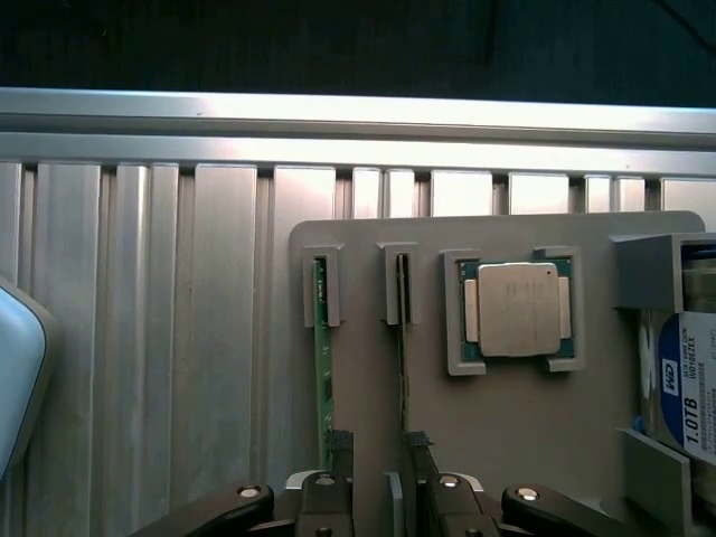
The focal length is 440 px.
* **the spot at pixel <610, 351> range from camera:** 0.217 meters
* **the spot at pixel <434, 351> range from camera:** 0.214 meters
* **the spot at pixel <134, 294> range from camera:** 0.221 meters
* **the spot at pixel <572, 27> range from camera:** 1.120 meters
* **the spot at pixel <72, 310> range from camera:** 0.219 meters
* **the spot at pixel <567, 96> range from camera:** 1.109 meters
